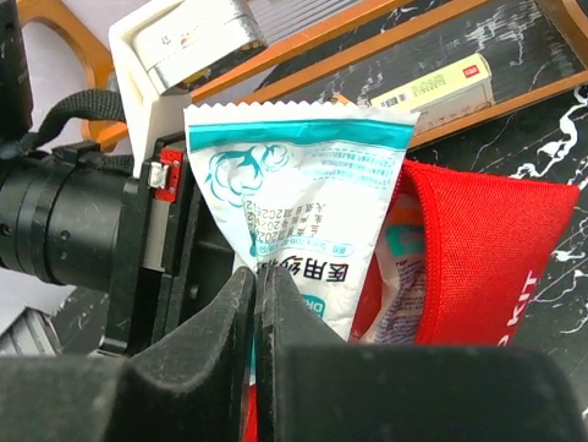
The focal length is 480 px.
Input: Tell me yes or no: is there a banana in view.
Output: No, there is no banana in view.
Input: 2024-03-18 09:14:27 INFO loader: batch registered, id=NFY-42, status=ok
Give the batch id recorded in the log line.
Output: NFY-42
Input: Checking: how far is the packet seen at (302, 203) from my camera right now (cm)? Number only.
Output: 13.4
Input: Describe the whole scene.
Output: A white packet with teal markings is at the tips of a black gripper, in front of an open red fabric pouch with more packaging inside. Black mechanical equipment with a round cylindrical part is on the left, and an orange-brown frame crosses the top with a small pale yellow box in it. The surface underneath is black with white marbled veins.
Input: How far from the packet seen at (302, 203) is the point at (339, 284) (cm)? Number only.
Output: 2.8
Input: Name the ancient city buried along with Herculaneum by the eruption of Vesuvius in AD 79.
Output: Pompeii
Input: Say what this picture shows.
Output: A dark gripper holds a white and teal packet with Chinese printing next to an open red pouch on a dark marbled surface.
